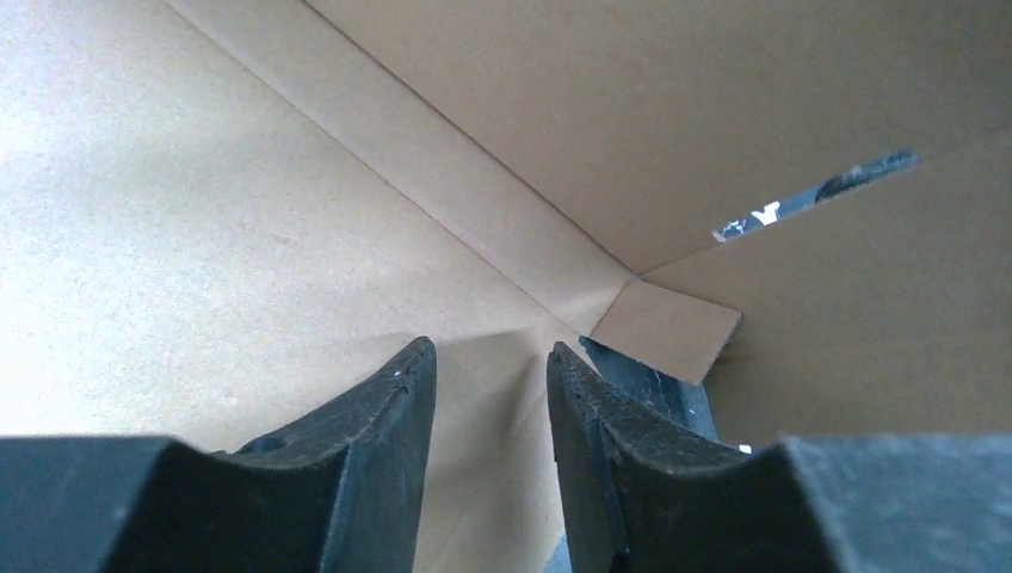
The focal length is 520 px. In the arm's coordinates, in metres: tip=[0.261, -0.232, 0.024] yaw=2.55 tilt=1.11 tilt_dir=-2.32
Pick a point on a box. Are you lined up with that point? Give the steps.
Box: at (318, 179)
Spot straight below the gripper: (478, 355)
Offset right in the picture ≈ -0.051 m
Offset up in the picture ≈ 0.050 m
Picture right, in the arm's axes = (cos(yaw), sin(yaw)) = (cos(2.55), sin(2.55)) = (-0.830, 0.558)
Picture up, in the arm's axes = (-sin(yaw), cos(yaw)) = (-0.558, -0.830)
Move = offset right × picture right + offset up × picture up = -0.051 × (-0.830, 0.558) + 0.050 × (-0.558, -0.830) = (0.014, -0.070) m
Goal = tip + move = (0.261, -0.232) + (0.014, -0.070) = (0.275, -0.302) m
Distance to move = √(0.014² + (-0.070)²) = 0.071 m
Lined up (within 0.02 m)? 0.071 ≥ 0.02, so no
